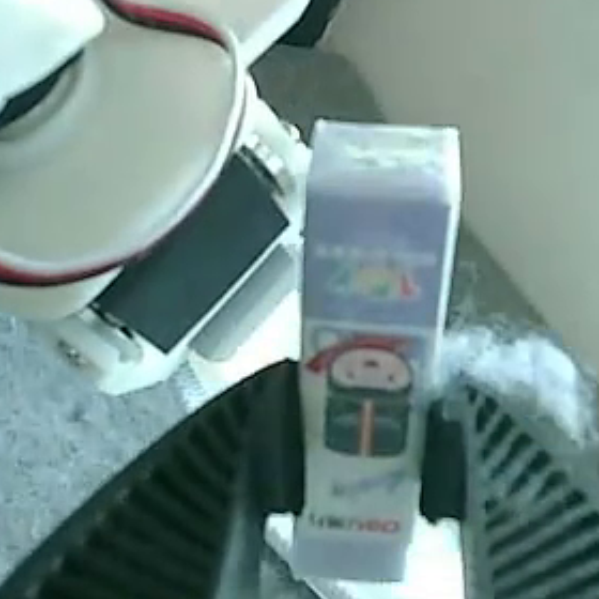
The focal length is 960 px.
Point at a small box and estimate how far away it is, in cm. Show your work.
Position in the image: (375, 341)
Edges: (302, 348), (436, 357)
Size in the image = sqrt((436 - 302)^2 + (357 - 348)^2) = 134 px
Real size ≈ 1.6 cm
Distance from the camera = focal length * real size / size in the image = 960 * 1.6 / 134 = 11.5 cm
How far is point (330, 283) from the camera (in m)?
0.108
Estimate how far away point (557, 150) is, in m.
0.611
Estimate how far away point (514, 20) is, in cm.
64.1
